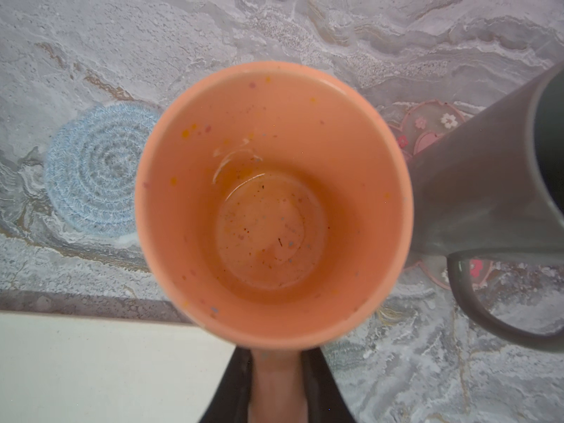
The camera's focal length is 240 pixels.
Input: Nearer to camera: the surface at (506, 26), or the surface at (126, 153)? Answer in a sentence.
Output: The surface at (126, 153) is nearer.
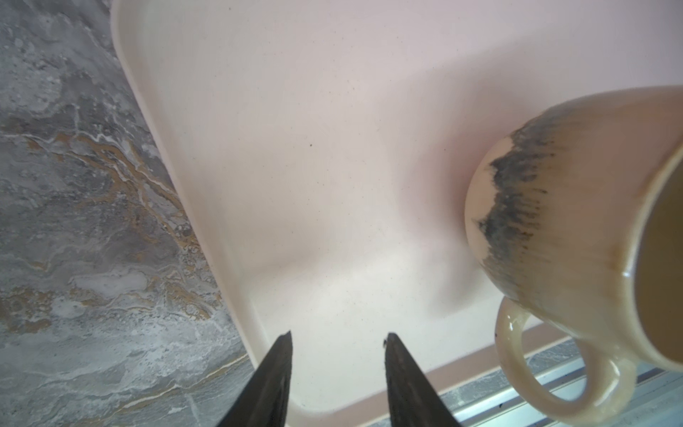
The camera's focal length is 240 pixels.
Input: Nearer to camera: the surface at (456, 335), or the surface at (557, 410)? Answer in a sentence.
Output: The surface at (557, 410) is nearer.
